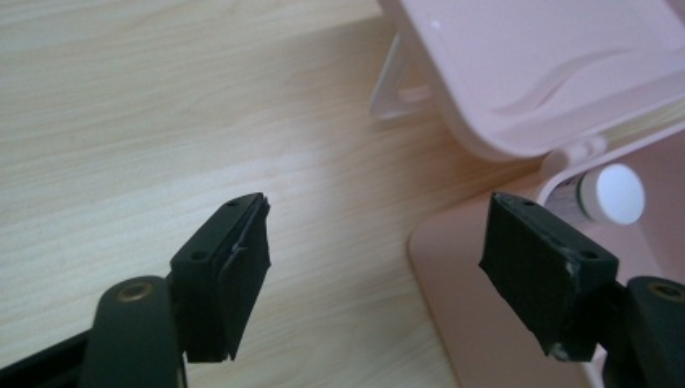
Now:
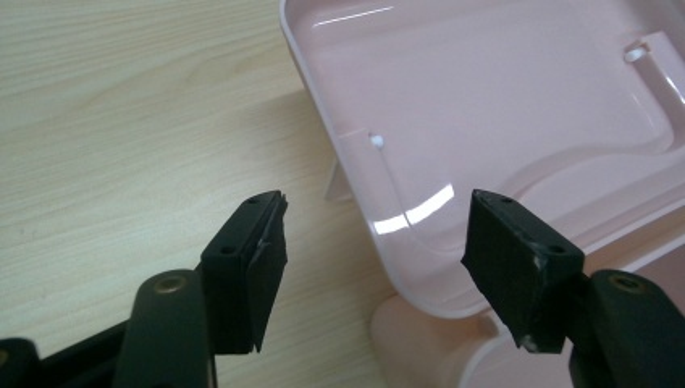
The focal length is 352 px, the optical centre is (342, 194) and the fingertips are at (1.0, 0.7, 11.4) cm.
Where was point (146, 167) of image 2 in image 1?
[191, 86]
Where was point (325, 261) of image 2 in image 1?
[364, 183]
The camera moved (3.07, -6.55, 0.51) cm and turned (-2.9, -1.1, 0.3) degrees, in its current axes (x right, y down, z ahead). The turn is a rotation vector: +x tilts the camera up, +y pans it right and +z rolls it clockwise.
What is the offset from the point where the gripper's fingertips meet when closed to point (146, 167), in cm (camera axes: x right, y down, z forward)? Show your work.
In image 1: (191, 86)
Lens distortion: small
Corrected for the turn = (191, 86) rotated by (2.9, 1.1, -0.3) degrees = (196, 68)
Shift in y = 68 − 167 = -99 px
Pixels from centre = 68 − 194 = -126 px
Depth = (focal length × move down − pixels from centre × move ahead) ÷ shift = (352 × (-6.55) − (-126) × 0.51) ÷ (-99) = (-2305.6 − (-64.26)) ÷ (-99) = -2241.34 ÷ (-99) = 22.6 cm
Right of the camera ≈ -12.7 cm
Down from the camera ≈ -1.8 cm
Offset = (right, down, depth) − fingertips = (-12.7, -1.8, 22.6) − (1.0, 0.7, 11.4) = (-13.7, -2.5, 11.2) cm
Would closing now pinch that exact spot? no
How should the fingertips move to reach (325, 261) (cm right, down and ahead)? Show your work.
In image 1: (364, 183)
Lens distortion: small
Corrected for the turn = (364, 183) rotated by (2.9, 1.1, -0.3) degrees = (371, 165)
Shift in y = 165 − 261 = -96 px
Pixels from centre = 165 − 194 = -29 px
Depth = (focal length × move down − pixels from centre × move ahead) ÷ shift = (352 × (-6.55) − (-29) × 0.51) ÷ (-96) = (-2305.6 − (-14.79)) ÷ (-96) = -2290.81 ÷ (-96) = 23.9 cm
Right of the camera = (x − centre x) × depth ÷ focal length = (325 − 342) × 23.9 ÷ 352 = -1.2 cm
Down from the camera = (y − centre y) × depth ÷ focal length = (261 − 194) × 23.9 ÷ 352 = 4.5 cm
Offset = (right, down, depth) − fingertips = (-1.2, 4.5, 23.9) − (1.0, 0.7, 11.4) = (-2.2, 3.8, 12.5) cm
Would closing now pinch that exact spot? no
